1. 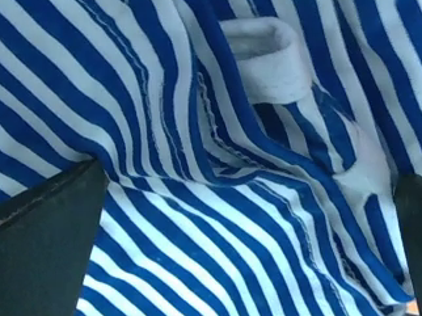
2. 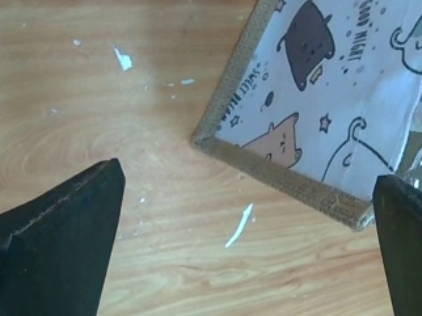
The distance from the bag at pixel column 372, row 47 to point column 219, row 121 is thirteen centimetres.
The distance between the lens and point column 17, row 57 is twenty-eight centimetres.
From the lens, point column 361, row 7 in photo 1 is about twelve centimetres away.
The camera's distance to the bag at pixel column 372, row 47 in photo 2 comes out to twenty-two centimetres.
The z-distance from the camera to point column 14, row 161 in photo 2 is twenty-nine centimetres.
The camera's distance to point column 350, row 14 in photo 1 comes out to twelve centimetres.
